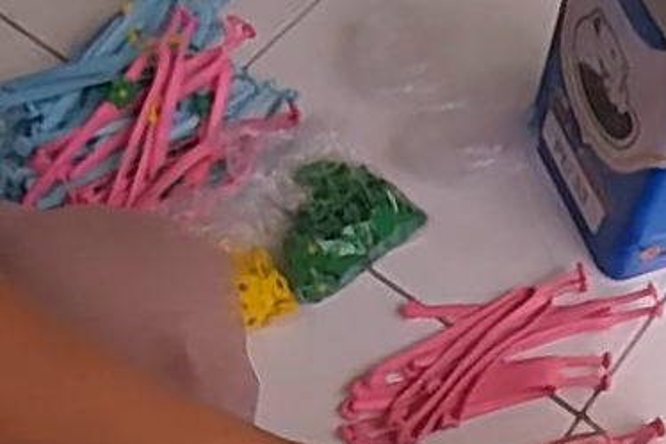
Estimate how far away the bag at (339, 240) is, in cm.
79.9
